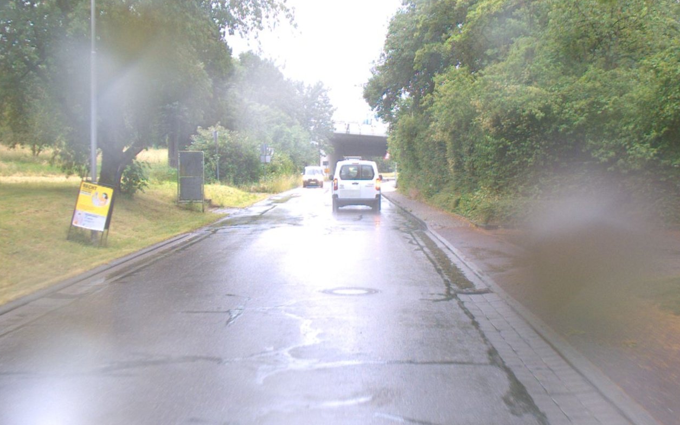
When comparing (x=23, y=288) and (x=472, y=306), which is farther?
(x=23, y=288)

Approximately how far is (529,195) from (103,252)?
10725mm

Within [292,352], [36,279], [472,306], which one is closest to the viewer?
[292,352]

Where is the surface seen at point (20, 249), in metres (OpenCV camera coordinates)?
(-5.23, 0.58, 14.56)

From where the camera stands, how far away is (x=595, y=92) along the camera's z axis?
21.8m

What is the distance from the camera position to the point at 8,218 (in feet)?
58.2

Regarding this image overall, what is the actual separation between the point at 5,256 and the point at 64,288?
2479 millimetres

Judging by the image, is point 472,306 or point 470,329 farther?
point 472,306

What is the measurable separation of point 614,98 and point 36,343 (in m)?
16.3

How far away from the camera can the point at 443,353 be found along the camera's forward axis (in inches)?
285

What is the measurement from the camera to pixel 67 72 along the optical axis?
73.6 feet

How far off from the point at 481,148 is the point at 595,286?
14326 millimetres

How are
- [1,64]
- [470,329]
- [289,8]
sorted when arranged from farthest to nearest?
[289,8]
[1,64]
[470,329]

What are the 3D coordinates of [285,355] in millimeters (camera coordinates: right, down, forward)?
(-452, 1133, 7364)

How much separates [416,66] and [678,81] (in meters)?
14.4

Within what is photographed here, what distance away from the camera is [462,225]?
22.7 meters

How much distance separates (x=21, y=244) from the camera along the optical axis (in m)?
15.2

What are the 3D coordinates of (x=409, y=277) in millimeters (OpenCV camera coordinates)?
(1000, 889, 12511)

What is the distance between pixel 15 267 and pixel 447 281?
6482 millimetres

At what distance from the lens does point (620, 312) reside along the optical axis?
9.03 meters

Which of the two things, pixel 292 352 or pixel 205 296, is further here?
pixel 205 296

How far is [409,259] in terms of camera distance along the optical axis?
14632mm

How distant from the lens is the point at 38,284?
12191mm
